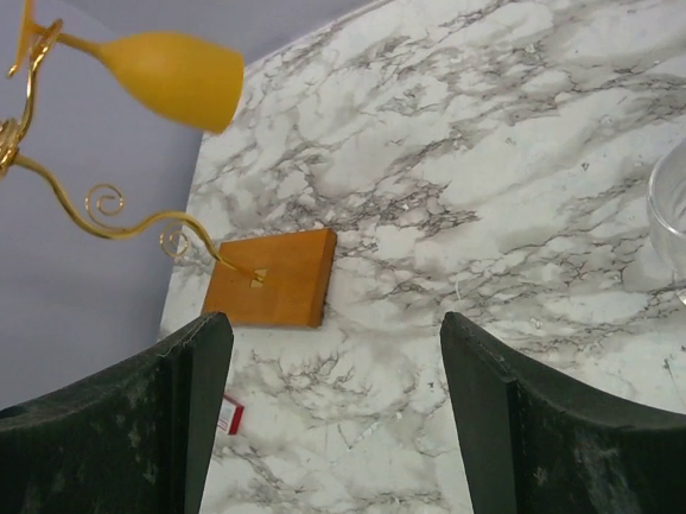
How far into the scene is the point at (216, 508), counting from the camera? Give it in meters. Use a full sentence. In camera coordinates, the point at (216, 508) has a depth of 0.581 m.
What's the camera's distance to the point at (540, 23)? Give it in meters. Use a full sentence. In camera coordinates, the point at (540, 23) has a depth of 0.476 m.
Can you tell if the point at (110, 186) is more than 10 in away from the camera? yes
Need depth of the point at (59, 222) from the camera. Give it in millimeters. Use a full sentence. The point at (59, 222) appears at a camera distance of 715 mm.
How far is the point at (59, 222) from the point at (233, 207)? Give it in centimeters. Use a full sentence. The estimated distance from the point at (233, 207) to the point at (59, 222) is 26.3 cm.
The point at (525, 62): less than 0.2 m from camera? no
